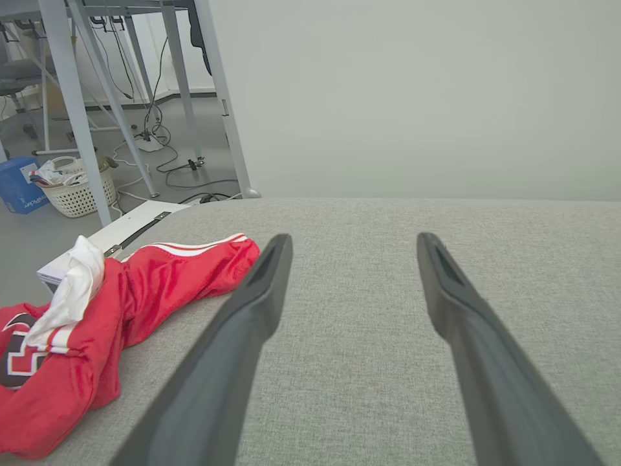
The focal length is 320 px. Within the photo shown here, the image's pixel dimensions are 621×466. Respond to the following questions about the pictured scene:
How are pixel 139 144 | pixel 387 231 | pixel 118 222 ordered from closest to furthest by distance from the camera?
pixel 387 231 → pixel 118 222 → pixel 139 144

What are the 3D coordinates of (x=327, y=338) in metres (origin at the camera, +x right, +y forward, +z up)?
(0.015, 0.265, -0.088)

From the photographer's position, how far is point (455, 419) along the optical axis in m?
0.20

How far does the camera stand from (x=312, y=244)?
1.223 ft

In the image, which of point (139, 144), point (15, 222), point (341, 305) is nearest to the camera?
point (341, 305)

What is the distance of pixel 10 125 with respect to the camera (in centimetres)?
207.2

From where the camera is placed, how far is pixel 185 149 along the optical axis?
1864 mm

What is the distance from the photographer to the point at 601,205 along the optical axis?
1.320 ft

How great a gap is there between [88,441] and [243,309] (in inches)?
9.52

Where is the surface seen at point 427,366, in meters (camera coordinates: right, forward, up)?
(0.089, 0.233, -0.101)

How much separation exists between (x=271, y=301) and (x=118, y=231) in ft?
2.90

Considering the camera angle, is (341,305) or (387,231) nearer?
(341,305)

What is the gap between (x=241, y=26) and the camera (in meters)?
0.58

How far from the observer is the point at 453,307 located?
0.07 meters

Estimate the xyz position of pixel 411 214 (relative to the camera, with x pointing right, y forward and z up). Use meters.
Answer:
(0.135, 0.408, 0.024)

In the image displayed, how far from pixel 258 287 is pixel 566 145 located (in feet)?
2.30

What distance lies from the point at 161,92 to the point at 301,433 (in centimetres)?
310.4

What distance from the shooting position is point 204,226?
44.9cm

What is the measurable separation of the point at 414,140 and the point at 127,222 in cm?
75.6

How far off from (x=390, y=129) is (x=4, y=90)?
7.833ft

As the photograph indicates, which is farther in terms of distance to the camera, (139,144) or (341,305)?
(139,144)

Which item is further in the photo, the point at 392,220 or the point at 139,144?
the point at 139,144

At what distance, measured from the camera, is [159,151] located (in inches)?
73.87
